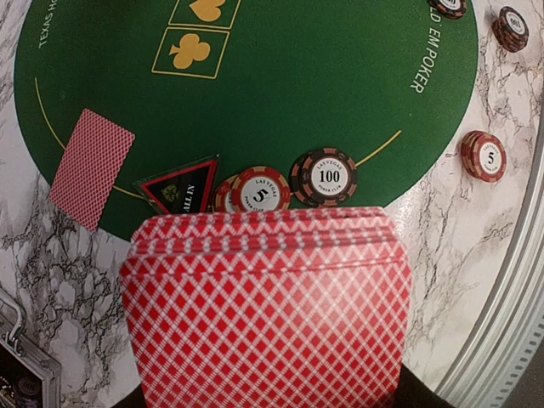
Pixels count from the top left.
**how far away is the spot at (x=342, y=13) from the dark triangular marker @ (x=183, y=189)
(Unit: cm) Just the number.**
19.0

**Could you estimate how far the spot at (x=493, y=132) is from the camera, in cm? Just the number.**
20.0

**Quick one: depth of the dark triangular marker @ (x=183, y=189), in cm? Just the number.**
19.8

